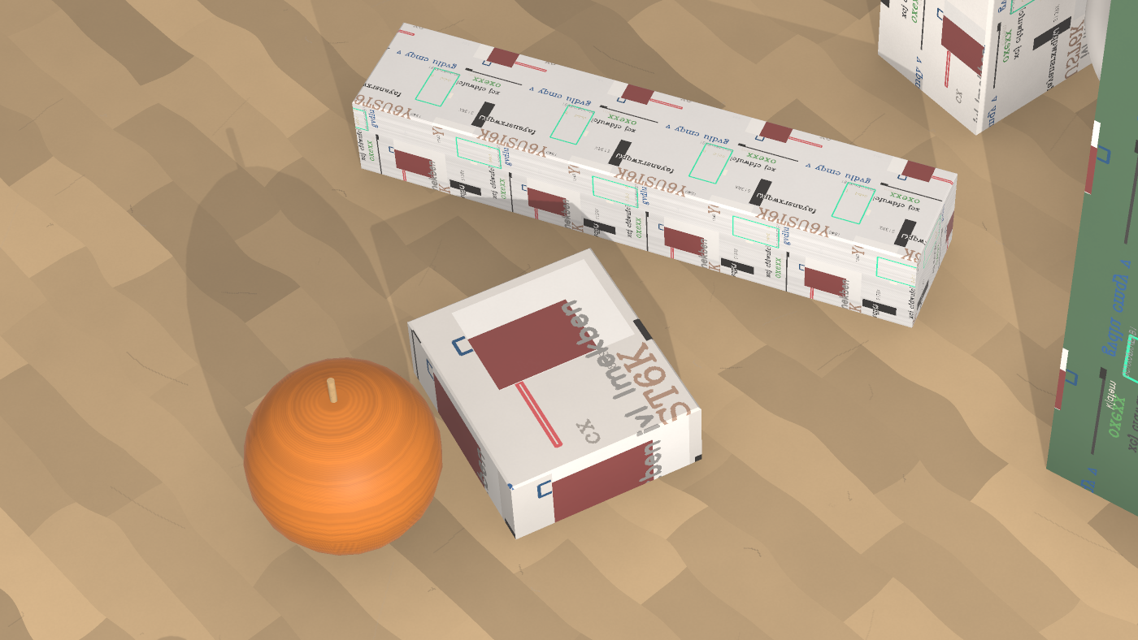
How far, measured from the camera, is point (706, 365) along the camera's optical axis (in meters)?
1.045

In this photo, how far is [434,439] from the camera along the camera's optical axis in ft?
3.206

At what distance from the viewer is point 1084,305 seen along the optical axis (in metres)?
0.936

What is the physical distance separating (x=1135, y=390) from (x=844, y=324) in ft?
0.450

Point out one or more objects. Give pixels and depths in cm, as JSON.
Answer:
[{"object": "box", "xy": [658, 172], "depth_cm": 105.5}]

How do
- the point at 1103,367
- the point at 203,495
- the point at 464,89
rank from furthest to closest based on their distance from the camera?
1. the point at 464,89
2. the point at 203,495
3. the point at 1103,367

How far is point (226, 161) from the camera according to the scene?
1119 millimetres

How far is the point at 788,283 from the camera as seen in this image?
3.481ft

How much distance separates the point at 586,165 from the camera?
41.69 inches

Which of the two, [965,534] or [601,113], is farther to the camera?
[601,113]

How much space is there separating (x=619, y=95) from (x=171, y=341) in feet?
0.615

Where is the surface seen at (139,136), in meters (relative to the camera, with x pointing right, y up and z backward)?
(-0.166, 0.071, -1.129)

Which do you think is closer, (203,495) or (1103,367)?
(1103,367)

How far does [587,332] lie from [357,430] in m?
0.102

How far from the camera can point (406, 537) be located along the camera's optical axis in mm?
1003

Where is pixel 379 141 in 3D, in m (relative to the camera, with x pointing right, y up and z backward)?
(-0.071, 0.067, -1.096)

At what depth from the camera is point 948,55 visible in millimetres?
1097

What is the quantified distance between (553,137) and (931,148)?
149mm
